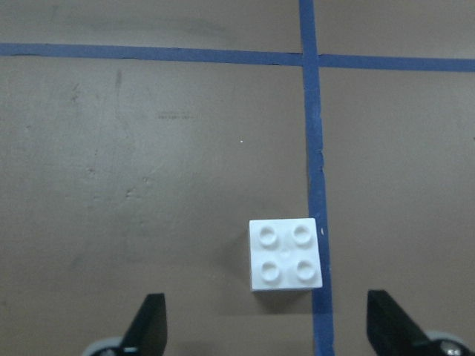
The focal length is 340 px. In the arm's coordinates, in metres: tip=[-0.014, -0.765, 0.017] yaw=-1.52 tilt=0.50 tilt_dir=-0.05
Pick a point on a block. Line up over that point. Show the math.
Block: at (286, 254)
Going straight down, the gripper lands at: (262, 304)
Offset right in the picture ≈ 0.010 m
Offset up in the picture ≈ 0.021 m
Picture right, in the arm's axes = (cos(yaw), sin(yaw)) = (cos(-1.52), sin(-1.52)) = (0.051, -0.999)
Picture up, in the arm's axes = (-sin(yaw), cos(yaw)) = (0.999, 0.051)
Move = offset right · picture right + offset up · picture up = 0.010 · (0.051, -0.999) + 0.021 · (0.999, 0.051) = (0.021, -0.009) m
Target = tip + move = (-0.014, -0.765) + (0.021, -0.009) = (0.007, -0.774) m
Length of the move = √(0.021² + (-0.009)²) = 0.023 m
Lined up before moving (within 0.02 m)? 0.023 ≥ 0.02, so no
